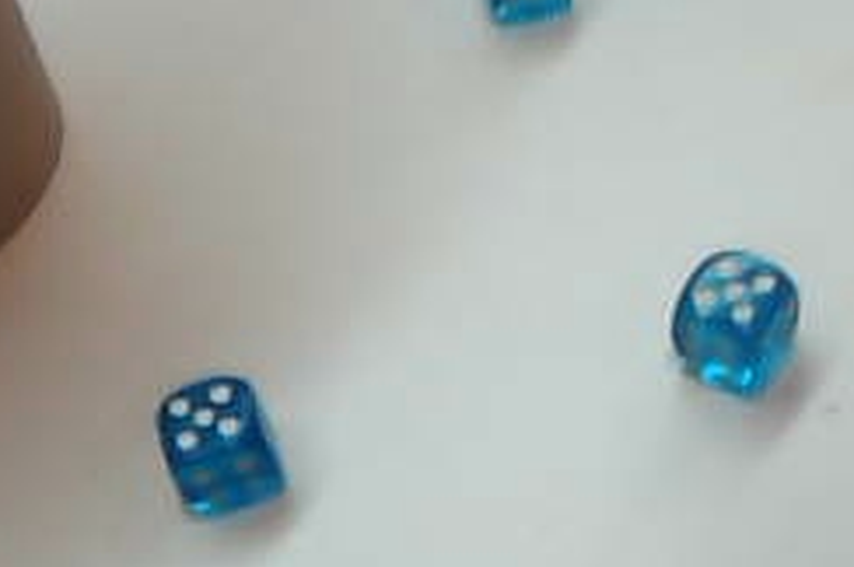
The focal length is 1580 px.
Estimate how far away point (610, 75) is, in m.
0.217
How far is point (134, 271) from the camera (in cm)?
21.1
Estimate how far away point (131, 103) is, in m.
0.227
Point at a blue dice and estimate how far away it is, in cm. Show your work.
Location: (740, 302)
Endpoints: (714, 386), (757, 256)
Size in pixels = sqrt((757 - 714)^2 + (386 - 256)^2) = 137 px
Physical size: about 1.6 cm
Depth = focal length * physical size / size in pixels = 1580 * 1.6 / 137 = 18.5 cm
